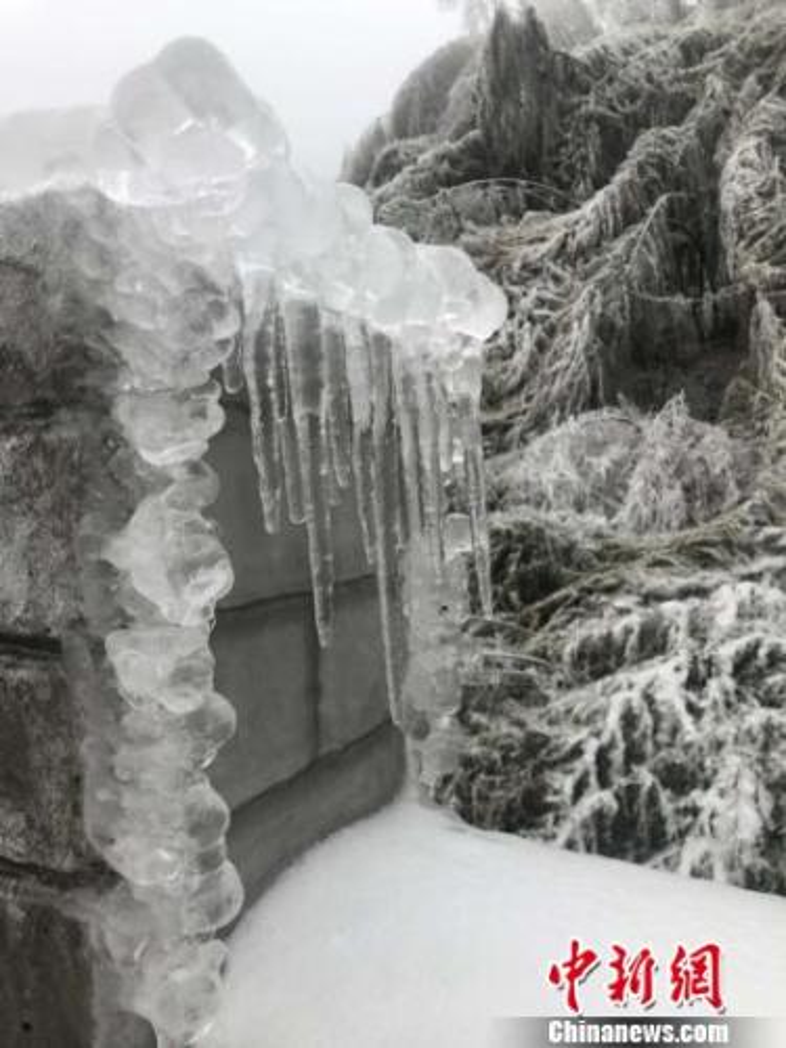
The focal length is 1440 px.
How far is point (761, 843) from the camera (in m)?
1.32
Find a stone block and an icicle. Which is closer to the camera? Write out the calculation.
Stone block: pixel (267, 694), depth ≈ 112.0 cm
Icicle: pixel (384, 506), depth ≈ 125.0 cm
Compare the depths: 112.0 < 125.0
Answer: stone block
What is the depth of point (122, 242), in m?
0.93
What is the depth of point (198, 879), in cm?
96.5
